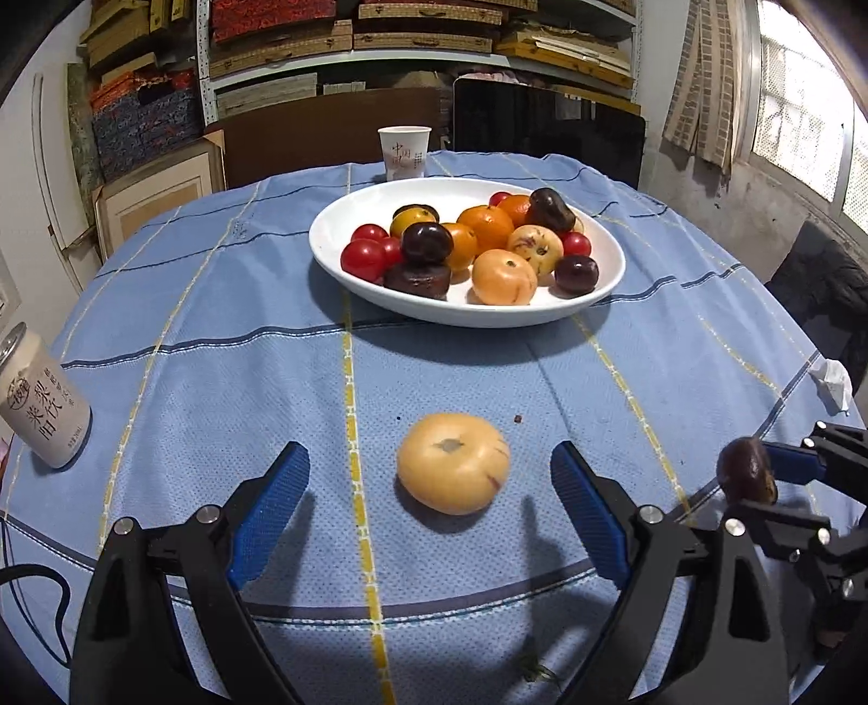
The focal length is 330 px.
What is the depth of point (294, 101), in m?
0.859
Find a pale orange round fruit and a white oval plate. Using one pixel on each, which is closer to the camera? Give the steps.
Pale orange round fruit: at (453, 461), depth ≈ 11.0 cm
White oval plate: at (337, 239), depth ≈ 24.9 cm
Compare the depths: 11.0 < 24.9
Closer to the camera: pale orange round fruit
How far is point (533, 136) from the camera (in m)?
1.070
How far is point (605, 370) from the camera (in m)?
0.186
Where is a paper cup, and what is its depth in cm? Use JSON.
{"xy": [404, 153], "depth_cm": 38.3}
